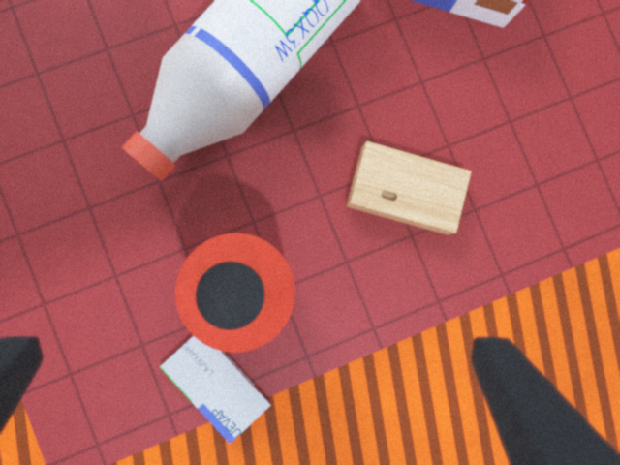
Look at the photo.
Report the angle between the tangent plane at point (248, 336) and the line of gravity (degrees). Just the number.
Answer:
35
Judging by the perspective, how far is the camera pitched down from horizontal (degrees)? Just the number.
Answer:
84
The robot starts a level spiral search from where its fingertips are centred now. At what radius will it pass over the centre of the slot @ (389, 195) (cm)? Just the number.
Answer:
10.2
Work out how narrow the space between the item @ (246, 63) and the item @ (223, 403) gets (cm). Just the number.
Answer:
9.6
